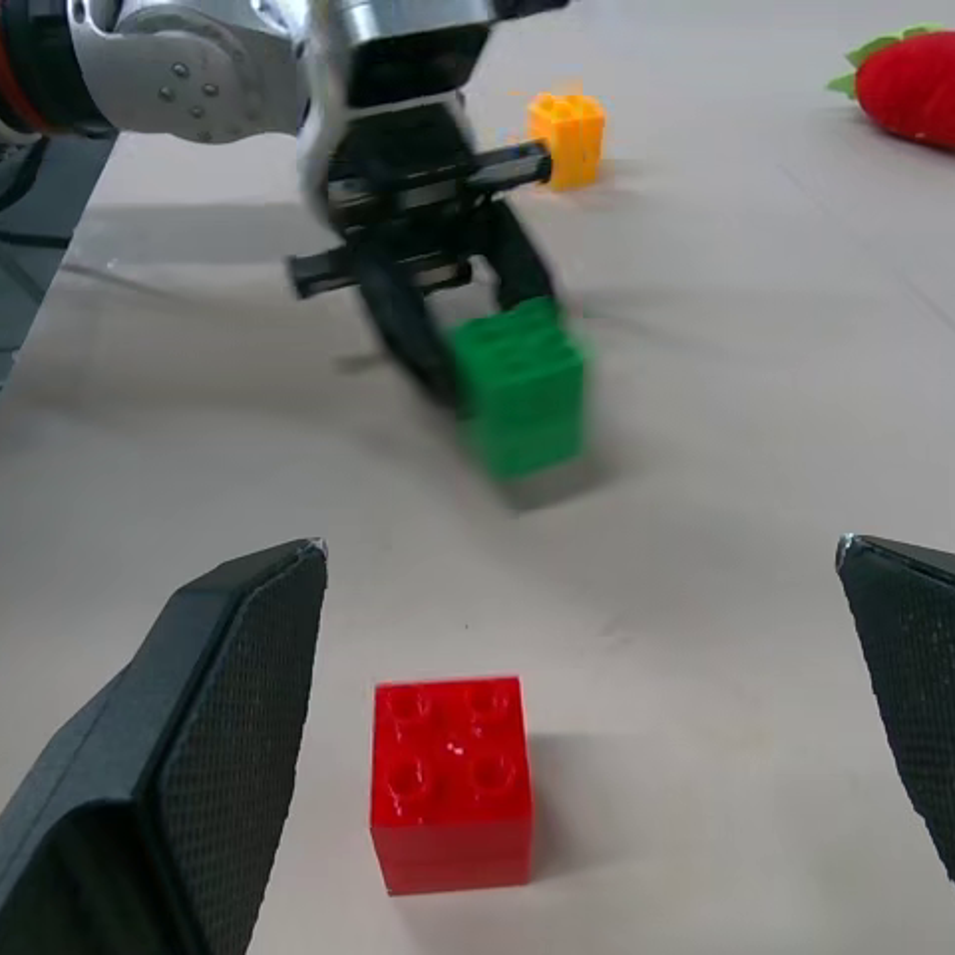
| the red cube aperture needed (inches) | 1.2 |
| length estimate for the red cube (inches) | 1.7 |
